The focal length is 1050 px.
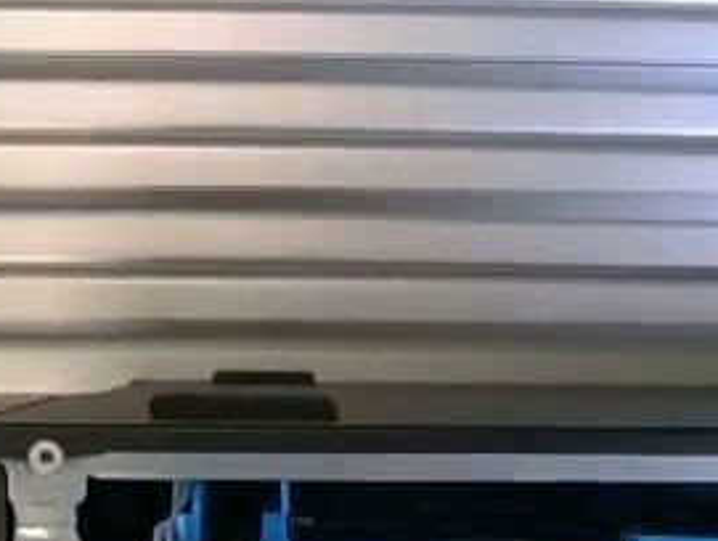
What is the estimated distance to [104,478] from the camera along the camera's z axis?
15.4cm

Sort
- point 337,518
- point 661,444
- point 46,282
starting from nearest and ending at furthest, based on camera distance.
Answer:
1. point 661,444
2. point 337,518
3. point 46,282

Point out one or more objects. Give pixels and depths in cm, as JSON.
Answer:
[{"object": "ribbed metal table", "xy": [303, 176], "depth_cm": 32.8}]

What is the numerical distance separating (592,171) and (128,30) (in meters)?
0.149

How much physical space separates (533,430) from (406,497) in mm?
63

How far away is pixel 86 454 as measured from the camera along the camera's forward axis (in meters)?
0.149

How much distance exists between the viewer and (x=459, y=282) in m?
0.330

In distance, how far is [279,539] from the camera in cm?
19.2

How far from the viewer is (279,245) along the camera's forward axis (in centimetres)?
32.7

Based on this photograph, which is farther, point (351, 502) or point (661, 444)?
point (351, 502)

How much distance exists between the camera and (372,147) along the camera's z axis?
0.331 m

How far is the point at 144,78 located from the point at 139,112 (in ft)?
0.034

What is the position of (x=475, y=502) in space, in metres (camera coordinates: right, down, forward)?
(0.024, 0.048, 0.212)

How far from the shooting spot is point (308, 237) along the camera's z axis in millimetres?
327

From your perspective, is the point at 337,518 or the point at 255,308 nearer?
the point at 337,518

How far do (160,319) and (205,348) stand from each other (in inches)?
0.65

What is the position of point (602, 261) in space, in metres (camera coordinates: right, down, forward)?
(0.076, -0.002, 0.334)

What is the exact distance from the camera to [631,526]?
17.9 centimetres
